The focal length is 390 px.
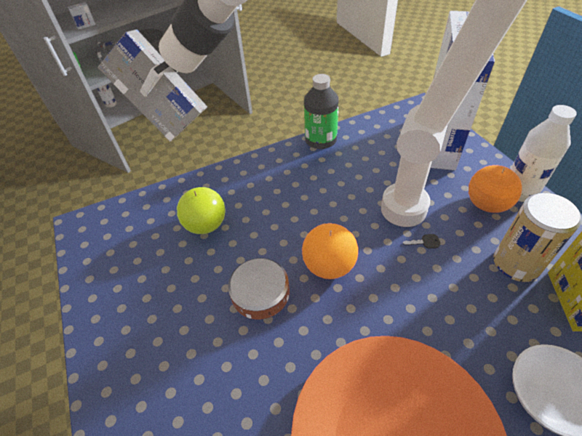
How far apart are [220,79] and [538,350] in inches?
72.49

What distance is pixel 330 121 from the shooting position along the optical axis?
0.736m

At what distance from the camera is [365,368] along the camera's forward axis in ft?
1.611

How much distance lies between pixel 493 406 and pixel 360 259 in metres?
0.253

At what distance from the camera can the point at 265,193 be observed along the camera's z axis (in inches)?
27.92

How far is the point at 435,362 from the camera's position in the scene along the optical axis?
1.584ft

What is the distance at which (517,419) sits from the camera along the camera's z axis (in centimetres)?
45.4

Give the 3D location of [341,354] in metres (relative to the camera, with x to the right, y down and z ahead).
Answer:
(0.063, 0.170, 0.493)

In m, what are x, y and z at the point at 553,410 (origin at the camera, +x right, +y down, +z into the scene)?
(0.302, 0.223, 0.455)

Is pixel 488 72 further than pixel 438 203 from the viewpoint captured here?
No

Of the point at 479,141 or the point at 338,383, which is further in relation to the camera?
the point at 479,141

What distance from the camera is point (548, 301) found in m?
0.547

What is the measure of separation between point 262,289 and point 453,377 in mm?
261

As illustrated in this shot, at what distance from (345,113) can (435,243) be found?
4.426 feet

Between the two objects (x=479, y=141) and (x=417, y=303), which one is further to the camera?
(x=479, y=141)

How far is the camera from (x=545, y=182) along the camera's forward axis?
0.635 m

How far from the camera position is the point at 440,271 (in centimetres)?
58.7
